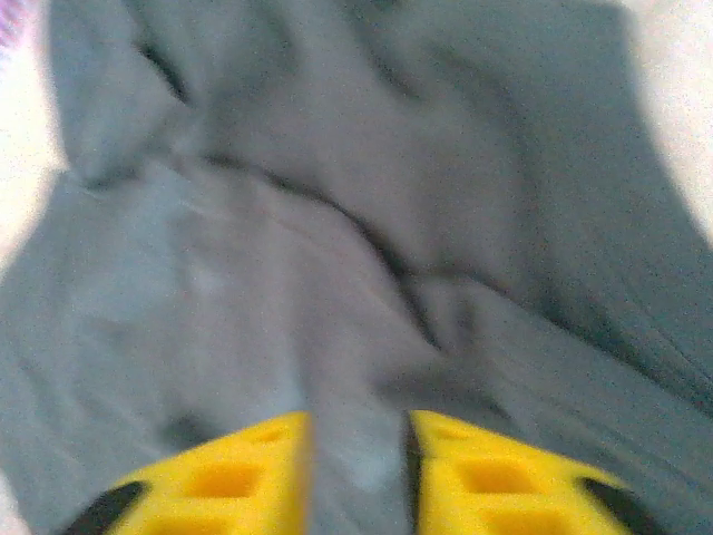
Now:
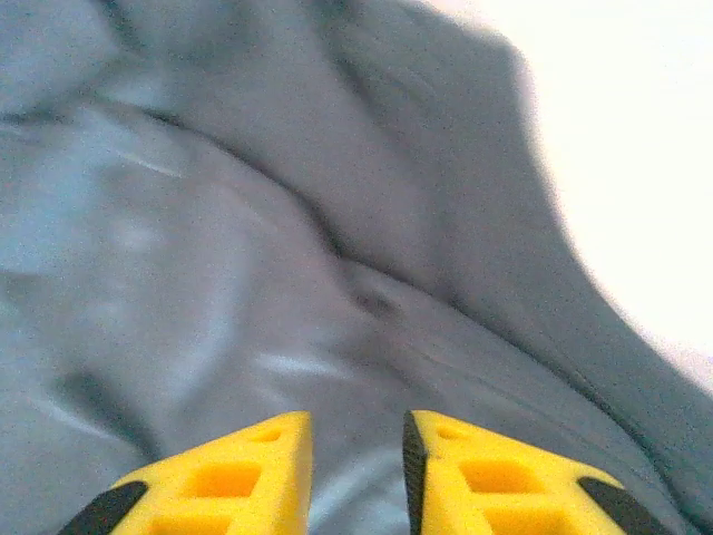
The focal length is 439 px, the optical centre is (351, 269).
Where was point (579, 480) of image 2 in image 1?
on the gripper
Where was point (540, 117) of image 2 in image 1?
out of view
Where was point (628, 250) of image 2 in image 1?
out of view
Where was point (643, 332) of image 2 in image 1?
out of view
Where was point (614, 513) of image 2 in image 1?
on the gripper
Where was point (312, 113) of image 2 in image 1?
hidden
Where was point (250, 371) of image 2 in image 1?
out of view
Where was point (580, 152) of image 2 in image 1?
out of view
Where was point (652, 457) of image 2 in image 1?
out of view
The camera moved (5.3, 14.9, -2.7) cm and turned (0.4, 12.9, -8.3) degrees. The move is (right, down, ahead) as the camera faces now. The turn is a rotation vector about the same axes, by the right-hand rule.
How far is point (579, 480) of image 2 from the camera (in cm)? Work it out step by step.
In image 1: it moves with the camera, so can't triangulate
Estimated depth: about 6.2 cm
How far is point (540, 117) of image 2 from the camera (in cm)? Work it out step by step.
In image 1: out of view, so can't triangulate
Estimated depth: about 16.3 cm
